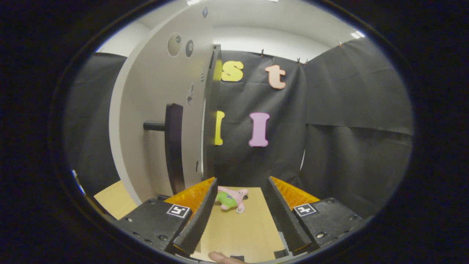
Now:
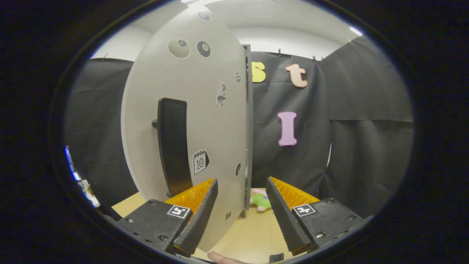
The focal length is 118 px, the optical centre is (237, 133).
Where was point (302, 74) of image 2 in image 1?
[281, 75]
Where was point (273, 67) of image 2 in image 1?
[252, 67]
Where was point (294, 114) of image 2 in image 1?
[267, 115]
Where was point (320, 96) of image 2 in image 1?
[297, 99]
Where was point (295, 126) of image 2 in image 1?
[267, 127]
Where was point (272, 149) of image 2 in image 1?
[243, 149]
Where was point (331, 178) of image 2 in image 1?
[304, 182]
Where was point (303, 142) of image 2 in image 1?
[275, 143]
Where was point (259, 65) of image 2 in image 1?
[238, 64]
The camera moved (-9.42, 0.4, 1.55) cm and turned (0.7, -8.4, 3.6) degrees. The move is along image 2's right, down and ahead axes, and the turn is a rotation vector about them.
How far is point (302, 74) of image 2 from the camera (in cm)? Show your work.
In image 1: (281, 75)
Lens distortion: too large to triangulate
Depth ≈ 79.9 cm
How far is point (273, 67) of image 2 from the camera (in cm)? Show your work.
In image 1: (252, 67)
Lens distortion: too large to triangulate
Depth ≈ 83.2 cm
